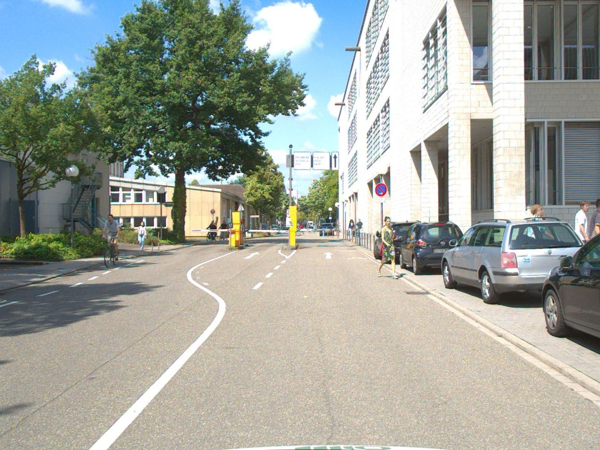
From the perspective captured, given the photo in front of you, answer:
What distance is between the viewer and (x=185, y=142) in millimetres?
42584

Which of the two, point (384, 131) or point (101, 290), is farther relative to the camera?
point (384, 131)

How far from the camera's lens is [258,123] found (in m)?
46.3

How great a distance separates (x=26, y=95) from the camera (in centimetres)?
2529

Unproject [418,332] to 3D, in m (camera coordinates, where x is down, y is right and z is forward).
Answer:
(1.45, 1.67, 8.54)

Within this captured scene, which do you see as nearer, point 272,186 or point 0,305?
point 0,305

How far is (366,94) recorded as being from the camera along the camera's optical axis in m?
53.8

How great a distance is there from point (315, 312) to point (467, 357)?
152 inches

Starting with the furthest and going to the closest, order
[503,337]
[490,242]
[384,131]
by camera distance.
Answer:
[384,131] → [490,242] → [503,337]

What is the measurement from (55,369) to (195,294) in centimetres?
659

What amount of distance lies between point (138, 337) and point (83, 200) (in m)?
40.3

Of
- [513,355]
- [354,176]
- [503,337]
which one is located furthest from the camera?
[354,176]

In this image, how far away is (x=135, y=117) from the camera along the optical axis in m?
40.6

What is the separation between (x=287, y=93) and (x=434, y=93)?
746 inches

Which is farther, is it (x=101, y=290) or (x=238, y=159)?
(x=238, y=159)

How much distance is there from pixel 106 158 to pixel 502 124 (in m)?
41.2

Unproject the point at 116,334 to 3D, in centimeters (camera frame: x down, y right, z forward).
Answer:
(142, -248, 824)

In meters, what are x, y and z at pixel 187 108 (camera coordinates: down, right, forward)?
(-7.95, -8.06, 43.62)

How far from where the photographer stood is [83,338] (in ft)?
26.5

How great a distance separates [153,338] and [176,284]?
24.6 ft

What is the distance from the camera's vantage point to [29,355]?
7.06 metres

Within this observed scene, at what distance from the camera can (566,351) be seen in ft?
23.4

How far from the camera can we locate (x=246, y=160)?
5099cm
